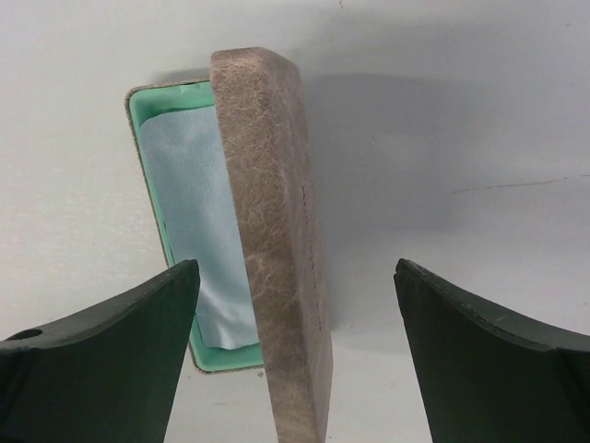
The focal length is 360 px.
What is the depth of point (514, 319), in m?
0.083
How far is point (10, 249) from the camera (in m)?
0.207
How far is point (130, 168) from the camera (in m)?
0.193
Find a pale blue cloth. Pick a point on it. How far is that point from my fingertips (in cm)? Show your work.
Where the fingertips would meet: at (296, 264), depth ~ 14.9 cm
Pale blue cloth: at (182, 157), depth ~ 18.4 cm
Ahead = object depth - fingertip depth = 18.4 - 14.9 = 3.5 cm
Right of the fingertips ~ -5.8 cm
Down from the fingertips ~ -5.1 cm
Distance = sqrt(ahead**2 + right**2 + down**2) = sqrt(3.5**2 + (-5.8)**2 + (-5.1)**2) = 8.5 cm
